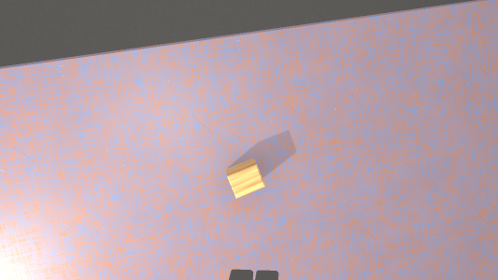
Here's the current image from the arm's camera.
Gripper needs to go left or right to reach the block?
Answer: left
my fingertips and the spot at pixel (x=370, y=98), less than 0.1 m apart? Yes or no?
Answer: No
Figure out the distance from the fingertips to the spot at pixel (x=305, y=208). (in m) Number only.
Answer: 0.305
